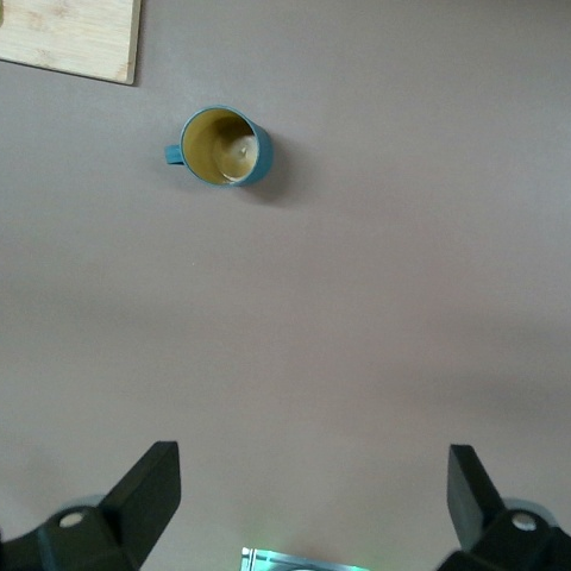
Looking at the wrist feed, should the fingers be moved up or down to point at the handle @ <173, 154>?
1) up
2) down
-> 1
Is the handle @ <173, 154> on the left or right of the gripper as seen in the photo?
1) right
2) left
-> 2
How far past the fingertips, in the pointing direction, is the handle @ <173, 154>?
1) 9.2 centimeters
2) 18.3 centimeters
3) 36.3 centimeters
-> 3
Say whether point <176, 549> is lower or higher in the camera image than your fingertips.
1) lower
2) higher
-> 1
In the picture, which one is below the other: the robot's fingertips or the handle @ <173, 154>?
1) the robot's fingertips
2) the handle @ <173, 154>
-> 1
